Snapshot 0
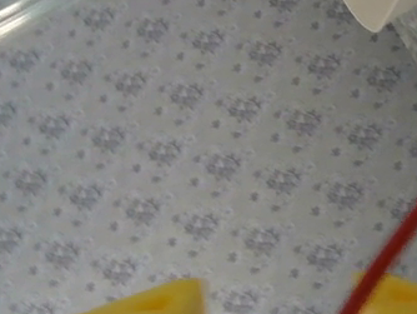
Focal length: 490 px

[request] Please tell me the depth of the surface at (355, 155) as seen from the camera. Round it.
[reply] Around 26 in.
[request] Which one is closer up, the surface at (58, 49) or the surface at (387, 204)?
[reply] The surface at (387, 204).
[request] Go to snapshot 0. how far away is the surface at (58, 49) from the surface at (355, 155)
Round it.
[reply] Around 18 in.
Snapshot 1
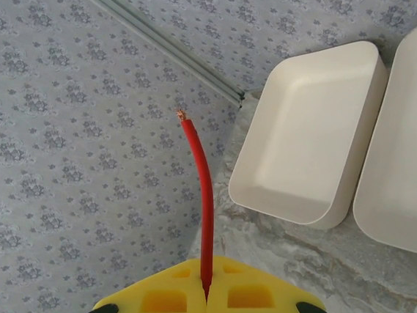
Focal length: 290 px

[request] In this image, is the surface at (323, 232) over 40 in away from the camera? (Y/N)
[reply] N.
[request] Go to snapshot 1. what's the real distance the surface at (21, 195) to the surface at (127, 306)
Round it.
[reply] Around 26 in.
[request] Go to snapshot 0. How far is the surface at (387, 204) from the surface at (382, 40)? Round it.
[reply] Around 9 in.
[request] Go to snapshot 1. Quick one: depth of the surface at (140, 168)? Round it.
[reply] Around 30 in.
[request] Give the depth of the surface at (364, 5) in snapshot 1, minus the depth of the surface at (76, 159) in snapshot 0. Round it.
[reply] -10 in.
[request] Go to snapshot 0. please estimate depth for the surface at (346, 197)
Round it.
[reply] Around 26 in.
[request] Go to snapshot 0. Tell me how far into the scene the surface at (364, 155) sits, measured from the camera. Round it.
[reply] Around 26 in.
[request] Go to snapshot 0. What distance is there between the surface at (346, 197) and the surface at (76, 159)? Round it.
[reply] Around 15 in.
